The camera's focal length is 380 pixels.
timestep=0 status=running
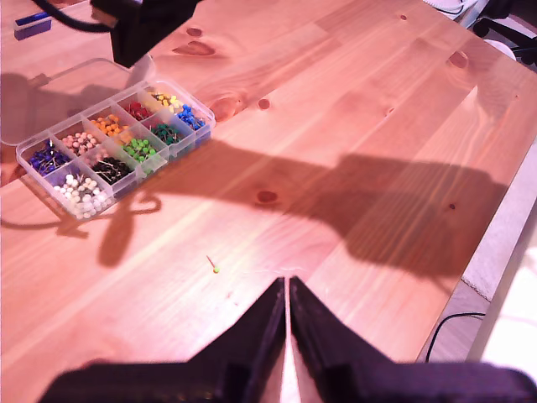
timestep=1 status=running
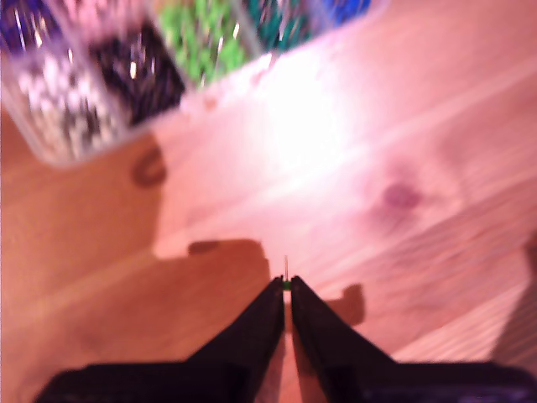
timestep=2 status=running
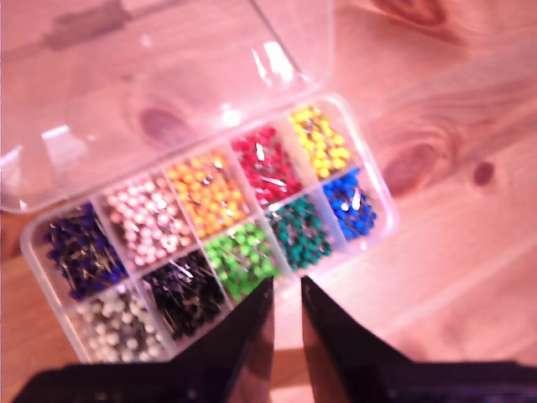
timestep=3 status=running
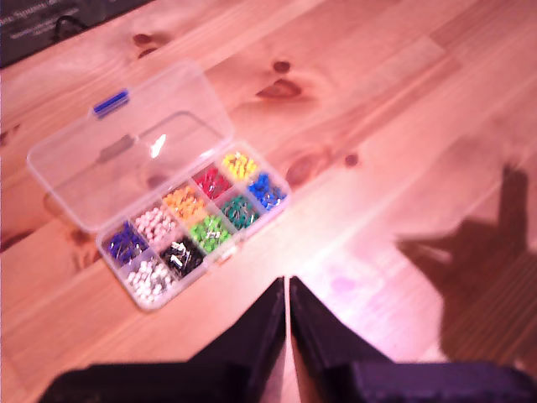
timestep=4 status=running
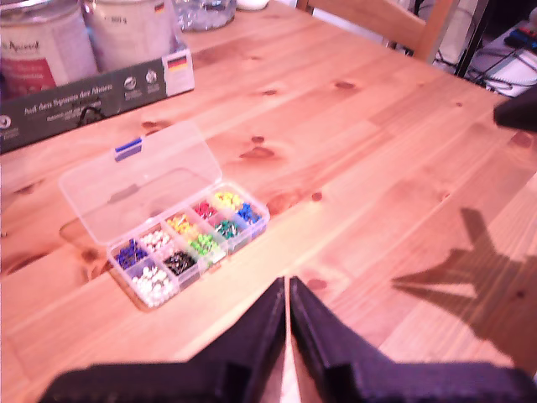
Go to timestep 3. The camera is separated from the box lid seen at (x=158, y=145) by 303 mm.
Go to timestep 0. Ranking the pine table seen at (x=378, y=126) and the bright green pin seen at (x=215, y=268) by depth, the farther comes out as the pine table.
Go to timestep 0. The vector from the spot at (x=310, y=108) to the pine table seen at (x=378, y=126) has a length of 68 mm.
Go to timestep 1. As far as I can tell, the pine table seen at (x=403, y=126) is 153 mm from the camera.
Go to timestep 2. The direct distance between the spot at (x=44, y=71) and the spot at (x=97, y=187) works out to 49 mm.
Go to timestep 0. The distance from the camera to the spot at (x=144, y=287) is 232 mm.
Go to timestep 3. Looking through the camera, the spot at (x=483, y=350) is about 242 mm away.
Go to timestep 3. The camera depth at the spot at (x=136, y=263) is 250 mm.
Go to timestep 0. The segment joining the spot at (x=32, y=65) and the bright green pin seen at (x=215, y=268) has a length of 225 mm.
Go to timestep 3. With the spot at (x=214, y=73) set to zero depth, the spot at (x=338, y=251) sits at -69 mm.
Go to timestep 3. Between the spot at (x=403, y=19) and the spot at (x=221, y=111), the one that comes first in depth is the spot at (x=221, y=111).
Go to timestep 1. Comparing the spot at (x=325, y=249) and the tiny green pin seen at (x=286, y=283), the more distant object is the spot at (x=325, y=249).
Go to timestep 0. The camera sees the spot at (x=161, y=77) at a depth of 333 mm.
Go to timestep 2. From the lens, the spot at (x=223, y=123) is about 154 mm away.
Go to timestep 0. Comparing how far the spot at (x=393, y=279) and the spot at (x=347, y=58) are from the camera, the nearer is the spot at (x=393, y=279).
